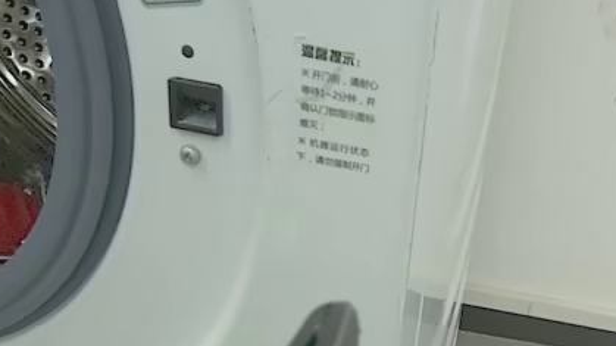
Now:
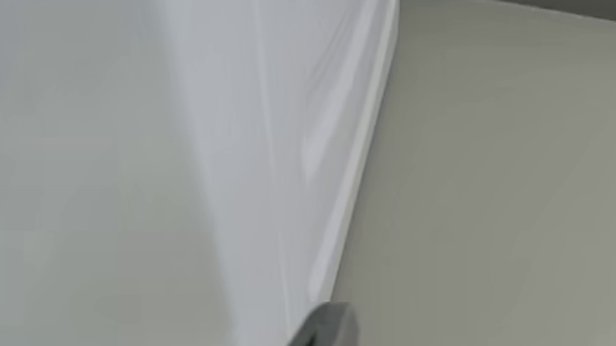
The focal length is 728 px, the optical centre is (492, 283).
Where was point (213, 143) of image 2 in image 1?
out of view
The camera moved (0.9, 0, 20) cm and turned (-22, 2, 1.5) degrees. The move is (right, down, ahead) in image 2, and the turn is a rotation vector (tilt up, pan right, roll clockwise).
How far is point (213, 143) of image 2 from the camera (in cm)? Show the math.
Same point in image 1: out of view, so can't triangulate
Estimated depth ≈ 21.2 cm
